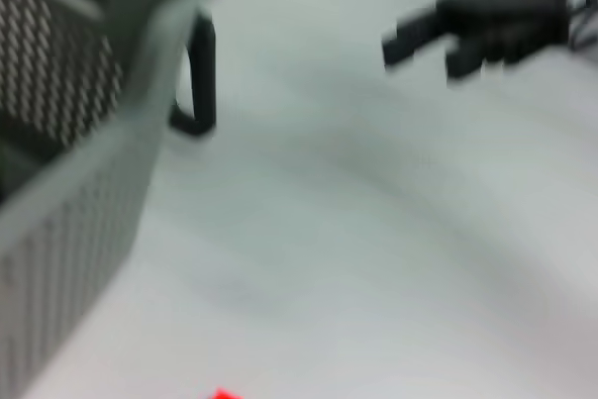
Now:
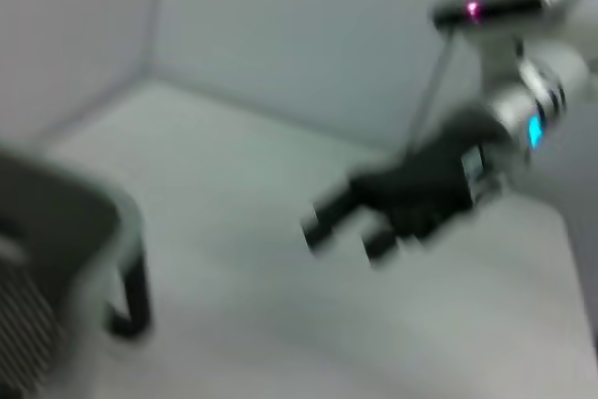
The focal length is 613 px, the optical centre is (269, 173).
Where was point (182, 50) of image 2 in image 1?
out of view
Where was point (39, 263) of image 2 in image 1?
[115, 20]
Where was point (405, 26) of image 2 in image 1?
out of view
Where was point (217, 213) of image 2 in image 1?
[287, 41]
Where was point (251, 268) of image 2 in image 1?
[314, 97]
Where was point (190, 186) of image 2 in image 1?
[263, 10]
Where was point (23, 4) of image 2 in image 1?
out of view
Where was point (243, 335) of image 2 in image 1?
[298, 155]
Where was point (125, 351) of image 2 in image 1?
[184, 145]
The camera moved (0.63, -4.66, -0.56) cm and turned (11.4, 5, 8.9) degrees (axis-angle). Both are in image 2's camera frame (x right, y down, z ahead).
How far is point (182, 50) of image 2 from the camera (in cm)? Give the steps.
In image 1: out of view, so can't triangulate
Depth by eye ≈ 85.6 cm
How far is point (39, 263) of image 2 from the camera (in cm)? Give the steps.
In image 1: (115, 20)
Lens distortion: small
Without the rotation = (115, 20) rotated by (-11.4, -5, -8.9) degrees = (49, 172)
Disparity in y = 172 - 263 = -91 px
Pixels from centre = 172 - 173 = -1 px
Depth = (focal length · move down - pixels from centre · move ahead) / disparity = (613 · (-4.66) - (-1) · (-0.56)) / (-91) = (-2856.58 - 0.56) / (-91) = -2857.14 / (-91) = 31.4 cm
